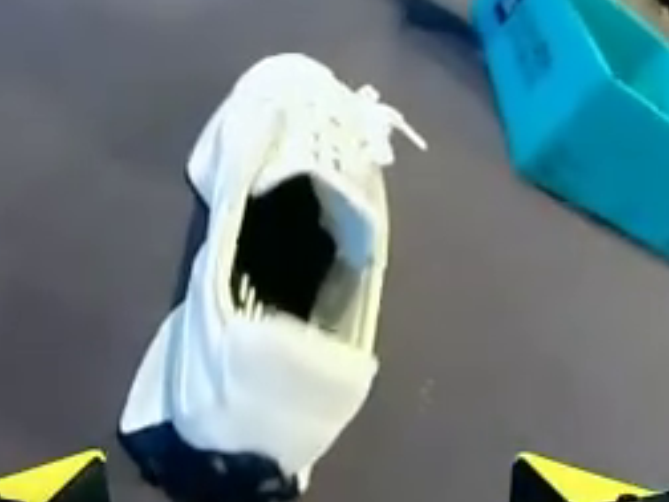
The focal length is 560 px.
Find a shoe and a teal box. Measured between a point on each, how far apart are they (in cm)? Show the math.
Shoe: at (261, 365), depth ≈ 16.8 cm
Teal box: at (614, 131), depth ≈ 44.7 cm
Gap across the image ≈ 32.6 cm
Depth gap = 44.7 - 16.8 = 27.9 cm
Total distance = √(gap across the image² + depth gap²) = √(32.6² + 27.9²) = 42.9 cm
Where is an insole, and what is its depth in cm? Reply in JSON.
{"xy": [285, 251], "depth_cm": 26.7}
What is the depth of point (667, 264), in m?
0.564
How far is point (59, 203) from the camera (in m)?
0.288
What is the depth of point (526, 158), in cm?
49.6
